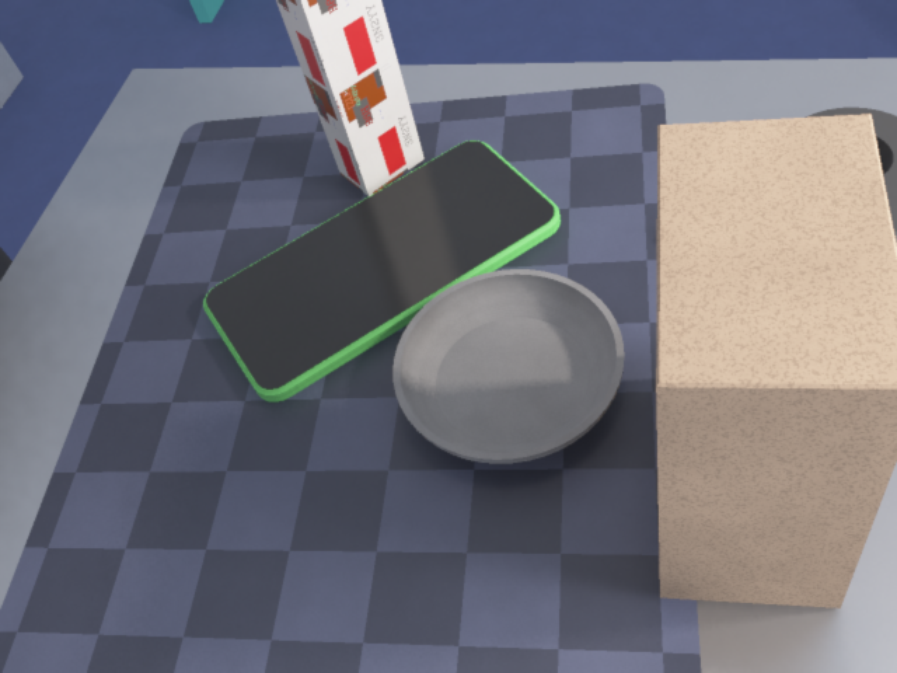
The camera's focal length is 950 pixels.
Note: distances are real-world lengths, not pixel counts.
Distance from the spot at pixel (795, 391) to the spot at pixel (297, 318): 25.5cm
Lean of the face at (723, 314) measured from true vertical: 90 deg
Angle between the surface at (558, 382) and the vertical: 90 deg
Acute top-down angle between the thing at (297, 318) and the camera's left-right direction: 33 deg
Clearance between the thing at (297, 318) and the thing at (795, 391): 9.1cm
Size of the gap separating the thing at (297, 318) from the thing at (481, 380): 1.0cm
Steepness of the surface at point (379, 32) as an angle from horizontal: 90 deg
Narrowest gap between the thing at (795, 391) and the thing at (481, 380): 1.4cm
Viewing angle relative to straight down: 39 deg
